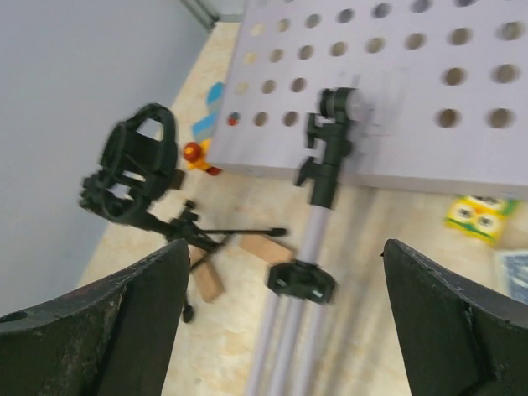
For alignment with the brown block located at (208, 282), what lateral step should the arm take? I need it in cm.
10.7 left

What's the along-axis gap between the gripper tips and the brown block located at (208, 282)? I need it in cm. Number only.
13.4

